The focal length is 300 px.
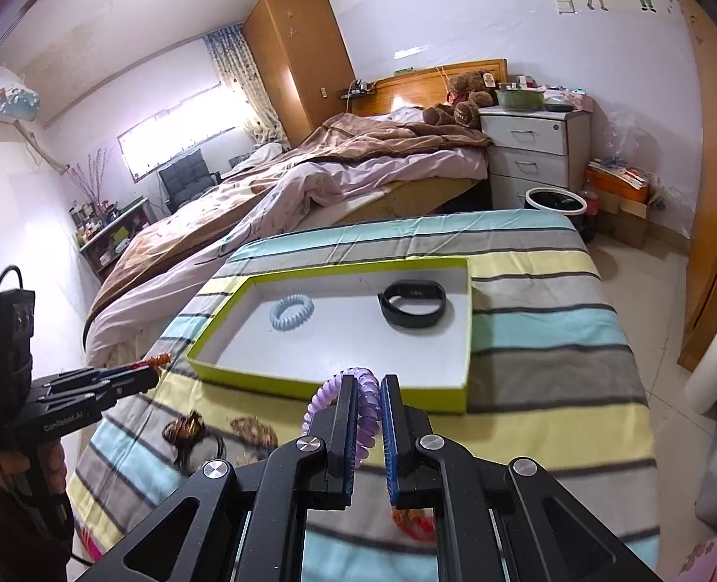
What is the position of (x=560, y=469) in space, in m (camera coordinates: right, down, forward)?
(0.126, 0.109, 0.131)

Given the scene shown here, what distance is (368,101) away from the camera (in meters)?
2.064

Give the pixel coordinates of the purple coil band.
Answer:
[369, 402]

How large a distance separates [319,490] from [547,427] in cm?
17.1

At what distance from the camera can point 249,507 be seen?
0.060m

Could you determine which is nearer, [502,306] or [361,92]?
[502,306]

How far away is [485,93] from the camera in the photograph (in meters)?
1.085

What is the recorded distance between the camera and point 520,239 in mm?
332

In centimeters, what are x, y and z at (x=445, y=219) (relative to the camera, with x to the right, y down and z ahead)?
(12.4, -10.4, 41.4)

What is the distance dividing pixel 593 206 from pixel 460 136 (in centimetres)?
64.2

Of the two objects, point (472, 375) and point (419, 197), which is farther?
point (419, 197)

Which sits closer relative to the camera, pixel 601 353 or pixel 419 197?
pixel 601 353

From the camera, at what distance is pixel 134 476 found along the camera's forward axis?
0.655ft

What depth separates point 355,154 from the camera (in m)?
1.060

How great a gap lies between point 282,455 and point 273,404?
19.2 cm

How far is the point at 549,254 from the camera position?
294 mm

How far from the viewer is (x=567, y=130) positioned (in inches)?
31.21

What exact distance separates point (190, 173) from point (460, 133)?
91.31 inches
